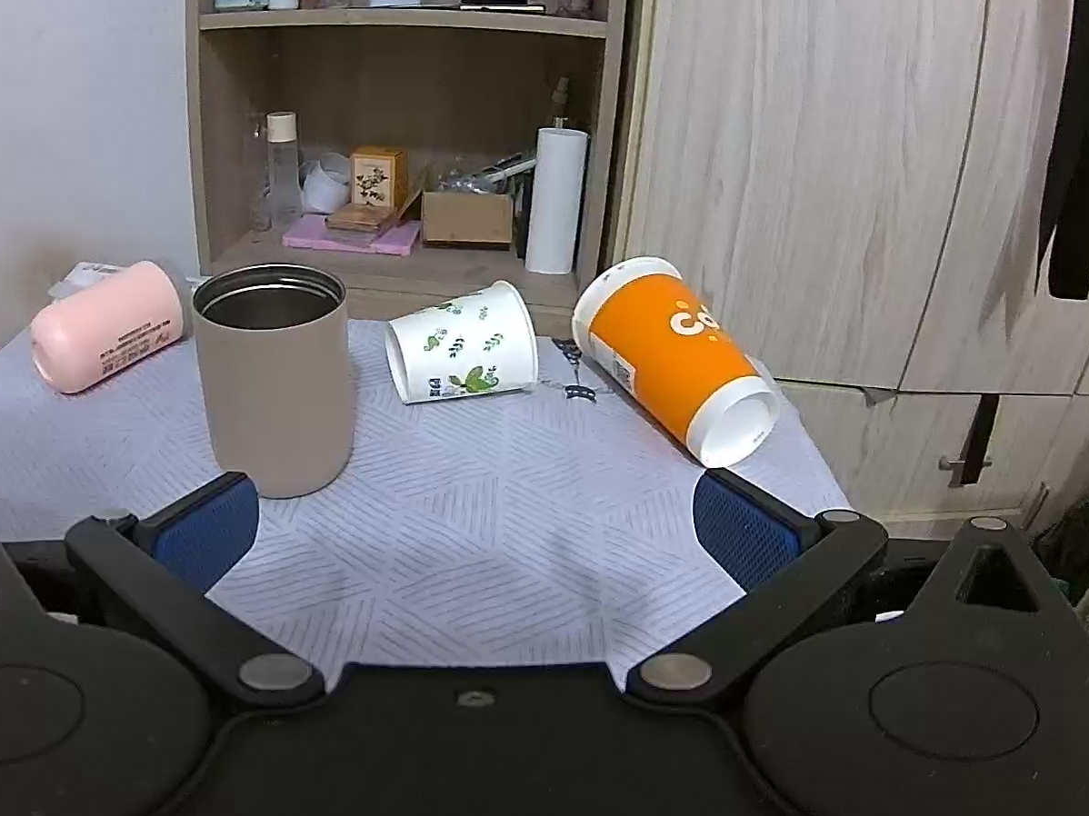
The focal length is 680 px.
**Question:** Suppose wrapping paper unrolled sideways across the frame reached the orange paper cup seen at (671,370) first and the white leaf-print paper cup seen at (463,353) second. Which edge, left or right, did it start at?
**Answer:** Right.

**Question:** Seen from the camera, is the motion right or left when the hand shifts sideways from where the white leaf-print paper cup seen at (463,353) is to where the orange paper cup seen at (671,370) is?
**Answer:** Right.

